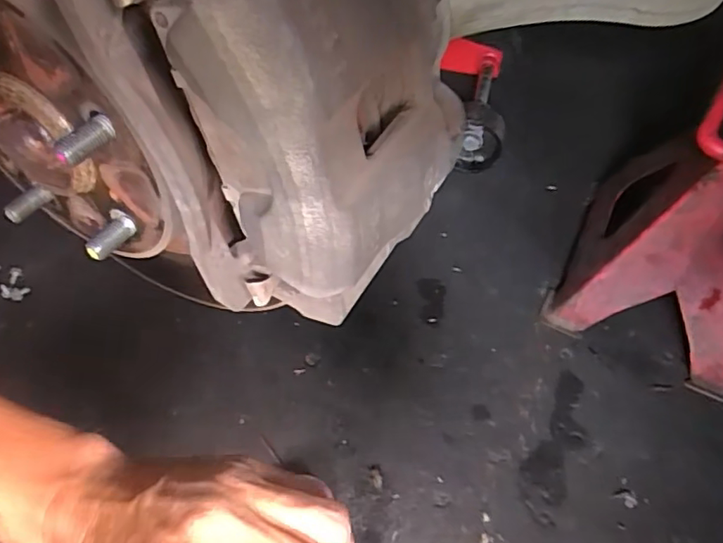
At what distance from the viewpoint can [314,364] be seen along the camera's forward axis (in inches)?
24.31

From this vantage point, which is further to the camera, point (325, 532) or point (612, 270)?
point (612, 270)

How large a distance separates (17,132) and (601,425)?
0.57 meters

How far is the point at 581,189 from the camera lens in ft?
2.63

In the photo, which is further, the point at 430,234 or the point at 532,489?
the point at 430,234

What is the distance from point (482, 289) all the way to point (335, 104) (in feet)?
1.76

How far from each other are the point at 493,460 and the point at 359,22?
18.92 inches

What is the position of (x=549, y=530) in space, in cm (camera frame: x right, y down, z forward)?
(17.1, 23.5, 53.2)

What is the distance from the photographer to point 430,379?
0.62 metres

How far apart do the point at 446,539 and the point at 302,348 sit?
235 mm

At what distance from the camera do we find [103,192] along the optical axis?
27.8 cm

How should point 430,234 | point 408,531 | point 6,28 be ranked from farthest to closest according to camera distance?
point 430,234
point 408,531
point 6,28

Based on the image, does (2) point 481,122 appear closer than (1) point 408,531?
No

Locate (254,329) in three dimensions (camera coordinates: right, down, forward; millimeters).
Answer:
(-123, 65, 642)

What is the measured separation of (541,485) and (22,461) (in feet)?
1.49

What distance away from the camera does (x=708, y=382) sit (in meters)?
0.61

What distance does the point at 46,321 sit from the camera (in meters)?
0.66

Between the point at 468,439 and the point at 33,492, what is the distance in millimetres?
416

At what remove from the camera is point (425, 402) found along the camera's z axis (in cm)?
59.9

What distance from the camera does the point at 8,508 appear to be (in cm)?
25.1

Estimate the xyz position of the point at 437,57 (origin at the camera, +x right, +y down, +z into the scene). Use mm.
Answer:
(37, -107, 282)

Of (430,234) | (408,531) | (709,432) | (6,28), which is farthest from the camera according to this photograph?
(430,234)

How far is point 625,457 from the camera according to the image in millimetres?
572
